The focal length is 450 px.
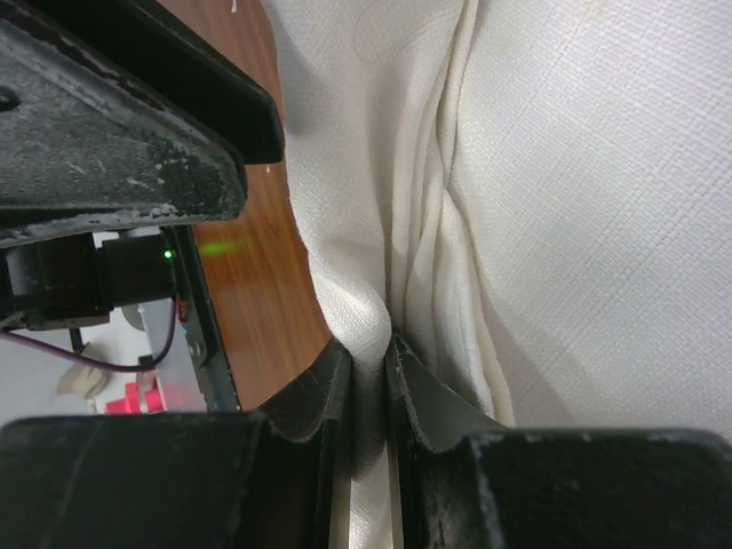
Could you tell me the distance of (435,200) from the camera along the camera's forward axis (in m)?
0.122

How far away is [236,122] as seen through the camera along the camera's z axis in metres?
0.085

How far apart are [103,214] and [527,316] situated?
91 millimetres

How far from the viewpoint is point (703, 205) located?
0.073 m

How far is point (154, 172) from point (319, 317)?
0.138 m

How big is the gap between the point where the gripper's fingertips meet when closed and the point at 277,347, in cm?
13.0

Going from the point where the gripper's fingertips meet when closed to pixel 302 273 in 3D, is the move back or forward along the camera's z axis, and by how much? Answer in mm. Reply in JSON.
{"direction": "forward", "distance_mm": 65}

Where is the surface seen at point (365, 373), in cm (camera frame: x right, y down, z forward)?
(-0.3, 2.5, 12.1)

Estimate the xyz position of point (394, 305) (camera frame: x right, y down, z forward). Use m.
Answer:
(0.006, 0.007, 0.135)

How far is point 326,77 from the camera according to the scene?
0.357 ft

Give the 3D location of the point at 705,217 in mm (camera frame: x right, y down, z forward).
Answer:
(54, -10, 73)

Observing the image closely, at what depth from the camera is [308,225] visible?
0.118 meters

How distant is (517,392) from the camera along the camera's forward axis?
11.4cm

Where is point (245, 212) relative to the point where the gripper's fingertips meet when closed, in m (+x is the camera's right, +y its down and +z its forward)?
(-0.076, -0.059, 0.118)

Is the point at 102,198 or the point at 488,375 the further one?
the point at 488,375

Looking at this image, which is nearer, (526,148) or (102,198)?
(102,198)

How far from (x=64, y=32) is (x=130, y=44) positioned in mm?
14

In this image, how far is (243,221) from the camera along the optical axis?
0.902 ft

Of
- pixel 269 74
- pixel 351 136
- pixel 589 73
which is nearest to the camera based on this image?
pixel 589 73

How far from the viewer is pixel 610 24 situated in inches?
3.13

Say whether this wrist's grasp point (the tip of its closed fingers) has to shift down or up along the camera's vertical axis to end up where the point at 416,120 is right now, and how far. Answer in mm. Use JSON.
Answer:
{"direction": "up", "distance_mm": 60}

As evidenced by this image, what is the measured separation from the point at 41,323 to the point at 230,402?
15.7cm

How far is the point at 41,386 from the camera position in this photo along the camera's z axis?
1297 mm

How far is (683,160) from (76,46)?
96 millimetres

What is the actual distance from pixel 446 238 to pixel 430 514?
0.078 m

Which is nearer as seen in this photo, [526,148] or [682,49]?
[682,49]

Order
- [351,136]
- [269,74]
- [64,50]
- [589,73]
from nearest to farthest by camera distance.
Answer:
[64,50], [589,73], [351,136], [269,74]
